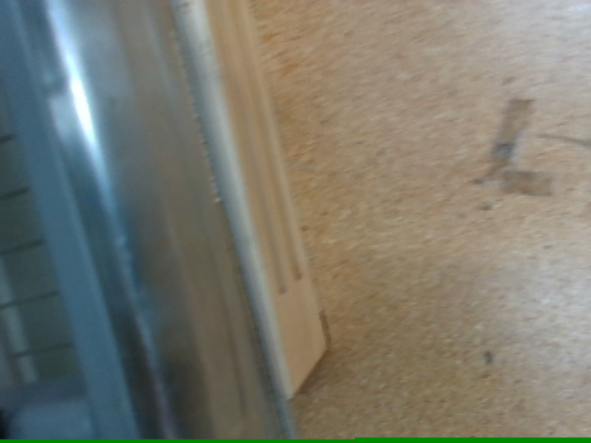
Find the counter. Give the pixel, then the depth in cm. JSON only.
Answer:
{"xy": [444, 222], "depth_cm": 28.4}

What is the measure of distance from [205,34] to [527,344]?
0.211 metres

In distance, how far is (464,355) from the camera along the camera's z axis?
291mm

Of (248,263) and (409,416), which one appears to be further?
(409,416)

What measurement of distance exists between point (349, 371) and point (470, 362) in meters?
0.064

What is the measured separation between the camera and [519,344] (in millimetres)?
282

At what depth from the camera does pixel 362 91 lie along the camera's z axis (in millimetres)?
286

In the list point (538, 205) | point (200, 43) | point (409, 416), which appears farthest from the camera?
point (409, 416)

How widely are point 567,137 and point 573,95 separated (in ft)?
0.063

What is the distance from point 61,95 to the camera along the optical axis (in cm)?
17.5

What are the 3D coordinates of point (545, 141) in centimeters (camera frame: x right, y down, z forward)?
(11.2, -3.7, 26.5)

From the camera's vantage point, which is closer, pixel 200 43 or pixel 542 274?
pixel 200 43

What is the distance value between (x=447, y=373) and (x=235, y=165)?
15.5 cm

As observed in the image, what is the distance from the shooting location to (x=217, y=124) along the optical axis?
240 millimetres

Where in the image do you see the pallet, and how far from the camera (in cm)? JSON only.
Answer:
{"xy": [277, 240], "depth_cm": 27.4}

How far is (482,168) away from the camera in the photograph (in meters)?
0.275

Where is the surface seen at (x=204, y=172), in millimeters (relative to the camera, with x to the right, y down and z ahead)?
(-40, -19, 225)

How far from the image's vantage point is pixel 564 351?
0.277 m

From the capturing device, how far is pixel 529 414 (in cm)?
28.6
